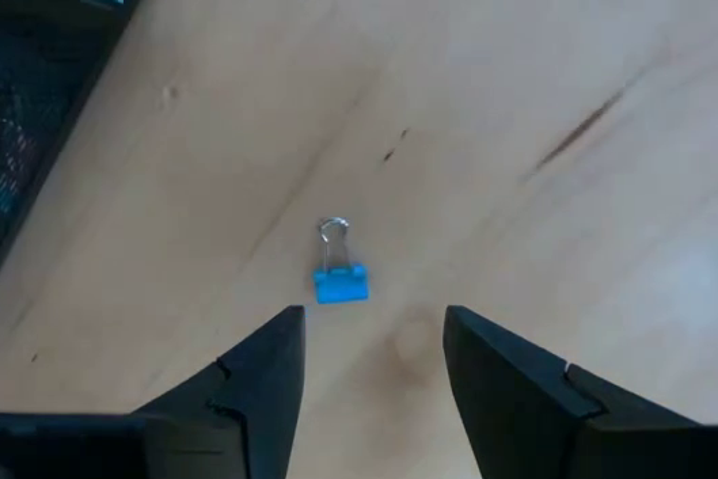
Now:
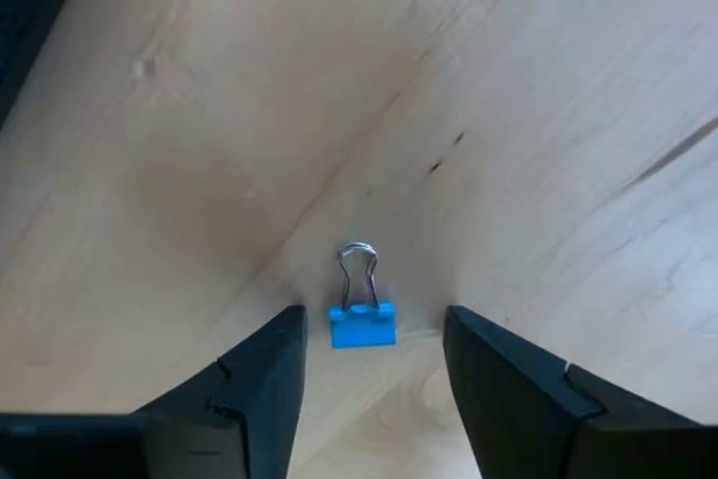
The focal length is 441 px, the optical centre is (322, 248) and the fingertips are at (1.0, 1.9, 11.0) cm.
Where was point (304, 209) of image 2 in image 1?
[291, 194]
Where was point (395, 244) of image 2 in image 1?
[362, 217]
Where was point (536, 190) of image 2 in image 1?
[467, 172]
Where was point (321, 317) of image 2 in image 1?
[306, 280]
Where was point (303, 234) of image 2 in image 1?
[291, 213]
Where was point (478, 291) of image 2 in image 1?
[432, 256]
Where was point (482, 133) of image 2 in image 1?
[421, 129]
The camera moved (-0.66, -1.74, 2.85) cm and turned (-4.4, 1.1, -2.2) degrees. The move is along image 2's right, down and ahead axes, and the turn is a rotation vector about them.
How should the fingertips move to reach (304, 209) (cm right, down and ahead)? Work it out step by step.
Match in image 1: (291, 194)
Lens distortion: small
Corrected for the turn = (291, 194) rotated by (4.4, -1.1, 2.2) degrees = (285, 158)
Parallax in y = 158 - 209 = -51 px
Pixels from centre = 158 - 248 = -90 px
Depth = (focal length * move down - pixels from centre * move ahead) / parallax = (441 * (-1.74) - (-90) * 2.85) / (-51) = (-767.34 - (-256.5)) / (-51) = -510.84 / (-51) = 10.0 cm
Right of the camera = (x - centre x) * depth / focal length = (304 - 322) * 10.0 / 441 = -0.4 cm
Down from the camera = (y - centre y) * depth / focal length = (209 - 248) * 10.0 / 441 = -0.9 cm
From the fingertips = (right, down, depth) - fingertips = (-0.4, -0.9, 10.0) - (1.0, 1.9, 11.0) = (-1.4, -2.8, -1.0) cm
Would the fingertips close on that exact spot? no
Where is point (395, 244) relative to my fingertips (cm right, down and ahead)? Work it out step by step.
Match in image 1: (362, 217)
Lens distortion: small
Corrected for the turn = (362, 217) rotated by (4.4, -1.1, 2.2) degrees = (356, 184)
Parallax in y = 184 - 244 = -60 px
Pixels from centre = 184 - 248 = -64 px
Depth = (focal length * move down - pixels from centre * move ahead) / parallax = (441 * (-1.74) - (-64) * 2.85) / (-60) = (-767.34 - (-182.4)) / (-60) = -584.94 / (-60) = 9.7 cm
Right of the camera = (x - centre x) * depth / focal length = (395 - 322) * 9.7 / 441 = 1.6 cm
Down from the camera = (y - centre y) * depth / focal length = (244 - 248) * 9.7 / 441 = -0.1 cm
From the fingertips = (right, down, depth) - fingertips = (1.6, -0.1, 9.7) - (1.0, 1.9, 11.0) = (0.6, -2.0, -1.3) cm
Would the fingertips close on that exact spot? no
